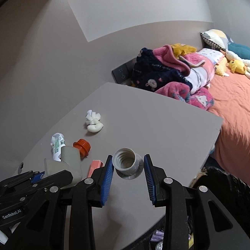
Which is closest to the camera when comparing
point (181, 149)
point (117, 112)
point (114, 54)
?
point (181, 149)

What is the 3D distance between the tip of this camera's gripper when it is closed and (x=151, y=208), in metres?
0.100

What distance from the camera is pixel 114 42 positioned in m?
0.458

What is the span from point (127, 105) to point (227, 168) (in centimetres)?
76.2

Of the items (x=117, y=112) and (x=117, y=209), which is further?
(x=117, y=112)

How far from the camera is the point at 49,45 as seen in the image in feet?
0.980

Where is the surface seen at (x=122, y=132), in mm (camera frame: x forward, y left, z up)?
(282, 7, -18)

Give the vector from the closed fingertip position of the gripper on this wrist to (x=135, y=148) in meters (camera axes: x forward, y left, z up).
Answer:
(0.111, -0.017, -0.007)

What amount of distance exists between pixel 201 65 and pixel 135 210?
2.492 feet

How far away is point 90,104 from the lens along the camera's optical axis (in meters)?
0.436

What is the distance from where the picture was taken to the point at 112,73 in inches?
20.86

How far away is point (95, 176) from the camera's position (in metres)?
0.086

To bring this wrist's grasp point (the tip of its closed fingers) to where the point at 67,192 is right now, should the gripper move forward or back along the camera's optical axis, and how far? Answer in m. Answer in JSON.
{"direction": "back", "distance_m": 0.060}

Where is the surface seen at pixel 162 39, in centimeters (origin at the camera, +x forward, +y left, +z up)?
(61.6, -24.9, 59.0)

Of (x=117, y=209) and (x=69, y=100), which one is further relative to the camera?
(x=69, y=100)

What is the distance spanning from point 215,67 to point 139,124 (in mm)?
1027

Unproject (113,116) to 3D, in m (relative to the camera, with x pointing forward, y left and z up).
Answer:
(0.338, 0.035, 0.025)

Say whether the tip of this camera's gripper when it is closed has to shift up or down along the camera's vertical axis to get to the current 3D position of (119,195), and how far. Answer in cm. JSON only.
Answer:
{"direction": "down", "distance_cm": 8.3}

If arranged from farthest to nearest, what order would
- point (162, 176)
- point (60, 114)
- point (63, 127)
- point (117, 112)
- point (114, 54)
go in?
point (114, 54)
point (60, 114)
point (63, 127)
point (117, 112)
point (162, 176)

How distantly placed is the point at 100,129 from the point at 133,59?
0.451 meters

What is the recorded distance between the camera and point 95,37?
395 mm

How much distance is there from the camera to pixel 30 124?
14.74 inches

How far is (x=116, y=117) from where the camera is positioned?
32.7 centimetres

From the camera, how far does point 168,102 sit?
0.298 meters

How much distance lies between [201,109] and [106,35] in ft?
1.609

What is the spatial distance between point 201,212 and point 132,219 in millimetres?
148

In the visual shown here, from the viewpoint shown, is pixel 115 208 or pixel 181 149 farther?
pixel 181 149
